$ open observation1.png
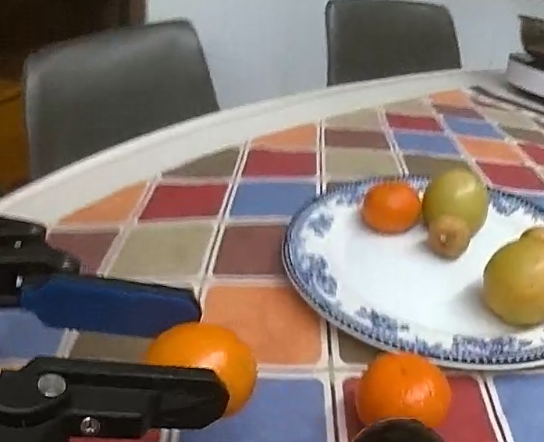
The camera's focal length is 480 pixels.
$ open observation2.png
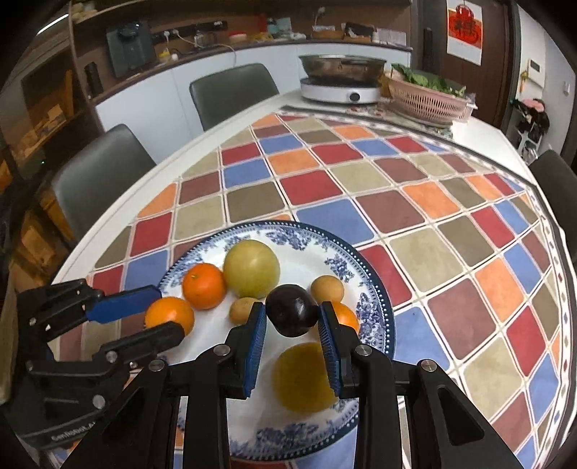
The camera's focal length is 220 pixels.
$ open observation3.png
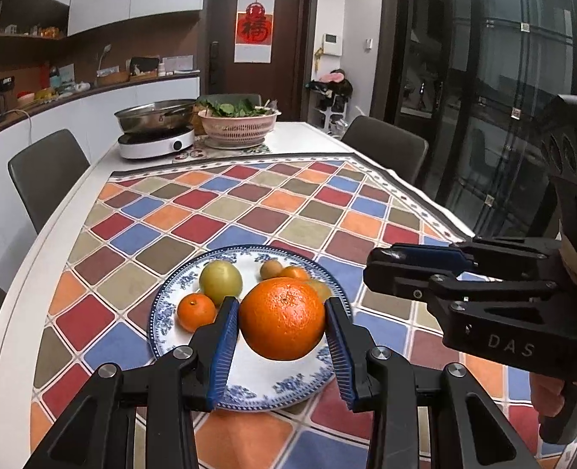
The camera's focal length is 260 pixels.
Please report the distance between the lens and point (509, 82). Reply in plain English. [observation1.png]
I'd estimate 77.8 centimeters.
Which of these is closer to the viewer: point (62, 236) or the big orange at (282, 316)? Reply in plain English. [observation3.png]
The closer one is the big orange at (282, 316).
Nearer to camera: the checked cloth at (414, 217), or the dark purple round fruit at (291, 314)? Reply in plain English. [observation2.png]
The dark purple round fruit is the nearer one.
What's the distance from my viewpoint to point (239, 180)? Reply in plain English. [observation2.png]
It's roughly 31.0 centimeters from the lens.
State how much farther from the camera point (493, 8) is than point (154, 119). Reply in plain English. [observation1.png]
Close to 85.0 centimeters.
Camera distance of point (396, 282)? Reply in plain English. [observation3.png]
The depth is 12.8 centimeters.
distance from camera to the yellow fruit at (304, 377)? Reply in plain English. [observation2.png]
That's 10.9 centimeters.
